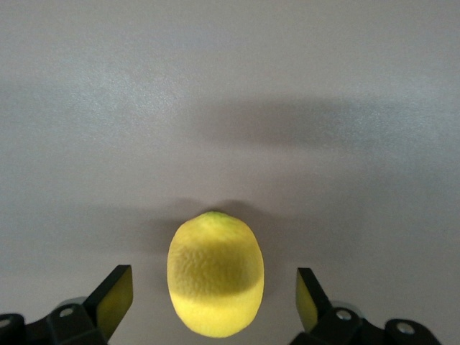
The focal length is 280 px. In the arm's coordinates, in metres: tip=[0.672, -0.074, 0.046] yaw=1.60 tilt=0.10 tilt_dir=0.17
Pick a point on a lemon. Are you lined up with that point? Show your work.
Lemon: at (215, 274)
Going straight down, the gripper lands at: (214, 280)
Gap right in the picture ≈ 0.001 m
Gap up in the picture ≈ 0.007 m
Picture right, in the arm's axes = (cos(yaw), sin(yaw)) = (cos(1.60), sin(1.60)) = (-0.029, 1.000)
Picture up, in the arm's axes = (-sin(yaw), cos(yaw)) = (-1.000, -0.029)
Move = gap right × picture right + gap up × picture up = 0.001 × (-0.029, 1.000) + 0.007 × (-1.000, -0.029) = (-0.007, 0.001) m
Goal = tip + move = (0.672, -0.074) + (-0.007, 0.001) = (0.665, -0.073) m
Length of the move = √((-0.007)² + 0.001²) = 0.007 m
Lined up (within 0.02 m)? 0.007 < 0.02, so yes
